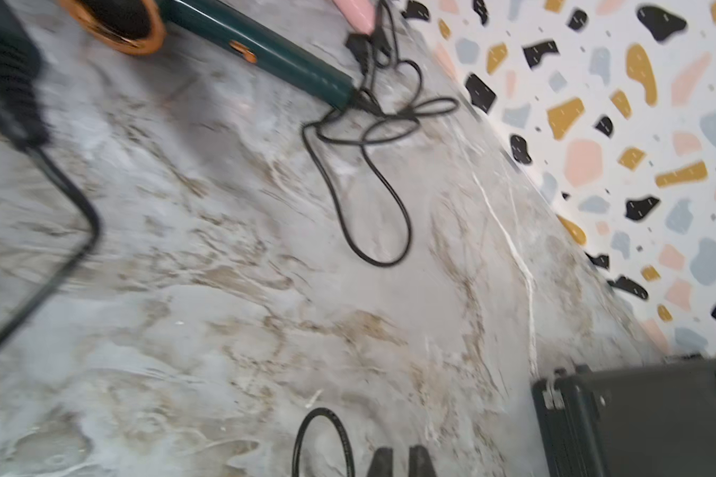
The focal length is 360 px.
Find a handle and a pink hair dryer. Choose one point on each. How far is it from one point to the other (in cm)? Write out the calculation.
Handle: at (191, 8), depth ≈ 30.6 cm
Pink hair dryer: at (357, 12), depth ≈ 43.5 cm
Difference across the image ≈ 15.1 cm
Depth difference = 43.5 - 30.6 = 12.9 cm
Straight-line distance = sqrt(difference across the image^2 + depth difference^2) = sqrt(15.1^2 + 12.9^2) = 19.9 cm
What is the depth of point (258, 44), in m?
0.33
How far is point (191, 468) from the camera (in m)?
0.23
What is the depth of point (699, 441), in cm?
37.2
